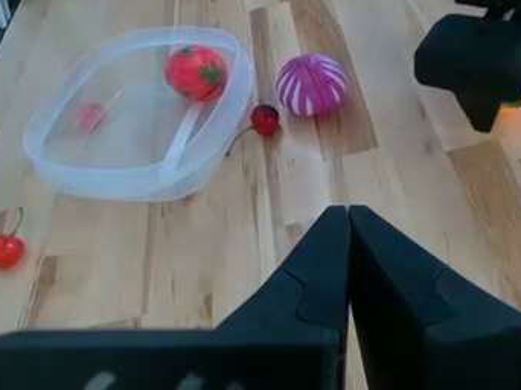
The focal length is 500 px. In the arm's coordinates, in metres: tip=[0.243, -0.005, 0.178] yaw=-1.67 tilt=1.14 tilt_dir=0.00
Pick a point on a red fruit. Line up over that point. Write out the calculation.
Red fruit: pixel (195, 72)
Where the gripper would land: below the image
Offset right in the image ≈ -0.137 m
Offset up in the image ≈ 0.274 m
Image right, in the arm's axes = (cos(yaw), sin(yaw)) = (cos(-1.67), sin(-1.67)) = (-0.099, -0.995)
Image up, in the arm's axes = (-sin(yaw), cos(yaw)) = (0.995, -0.099)
Move = offset right · image right + offset up · image up = -0.137 · (-0.099, -0.995) + 0.274 · (0.995, -0.099) = (0.286, 0.109) m
New position = tip + move = (0.243, -0.005) + (0.286, 0.109) = (0.529, 0.104) m
Length of the move = √(0.286² + 0.109²) = 0.306 m
Lined up before moving (within 0.02 m)? 0.306 ≥ 0.02, so no
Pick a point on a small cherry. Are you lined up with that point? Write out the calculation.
Small cherry: pixel (6, 246)
Where the gripper would land: below the image
Offset right in the image ≈ -0.272 m
Offset up in the image ≈ 0.136 m
Image right, in the arm's axes = (cos(yaw), sin(yaw)) = (cos(-1.67), sin(-1.67)) = (-0.099, -0.995)
Image up, in the arm's axes = (-sin(yaw), cos(yaw)) = (0.995, -0.099)
Move = offset right · image right + offset up · image up = -0.272 · (-0.099, -0.995) + 0.136 · (0.995, -0.099) = (0.162, 0.257) m
New position = tip + move = (0.243, -0.005) + (0.162, 0.257) = (0.405, 0.252) m
Length of the move = √(0.162² + 0.257²) = 0.304 m
Lined up (within 0.02 m)? 0.304 ≥ 0.02, so no
